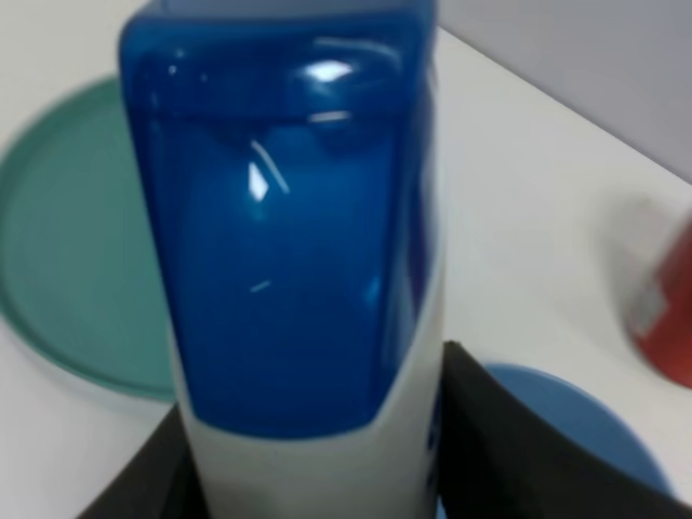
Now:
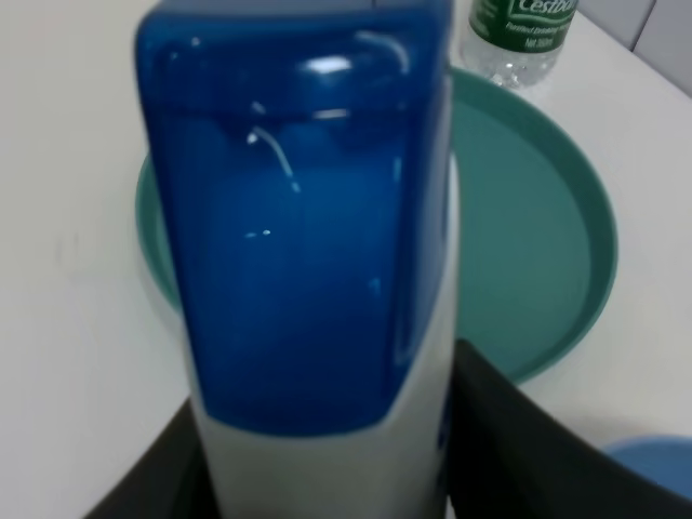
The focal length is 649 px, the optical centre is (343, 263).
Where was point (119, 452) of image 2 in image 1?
[22, 478]
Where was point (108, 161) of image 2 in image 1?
out of view
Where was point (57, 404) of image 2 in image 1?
out of view
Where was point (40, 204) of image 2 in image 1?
out of view
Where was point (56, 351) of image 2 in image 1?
out of view
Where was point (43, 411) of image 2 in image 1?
out of view
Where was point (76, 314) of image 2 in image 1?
out of view
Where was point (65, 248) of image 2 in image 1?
out of view
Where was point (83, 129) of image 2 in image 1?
out of view
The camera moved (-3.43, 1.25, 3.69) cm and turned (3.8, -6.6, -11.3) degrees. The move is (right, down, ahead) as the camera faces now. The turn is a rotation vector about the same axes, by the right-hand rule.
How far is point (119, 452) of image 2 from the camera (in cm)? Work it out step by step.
Match in image 1: (22, 478)
Lens distortion: small
Corrected for the turn = (22, 478) rotated by (-3.8, 6.6, 11.3) degrees = (66, 456)
Shift in x = 66 - 119 = -53 px
Pixels from centre = 66 - 343 = -277 px
Depth = (focal length * move right - pixels from centre * move ahead) / shift = (649 * (-3.43) - (-277) * 3.69) / (-53) = (-2226.07 - (-1022.13)) / (-53) = -1203.94 / (-53) = 22.7 cm
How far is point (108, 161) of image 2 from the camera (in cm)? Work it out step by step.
Match in image 1: out of view, so can't triangulate
Depth by eye ≈ 32.9 cm
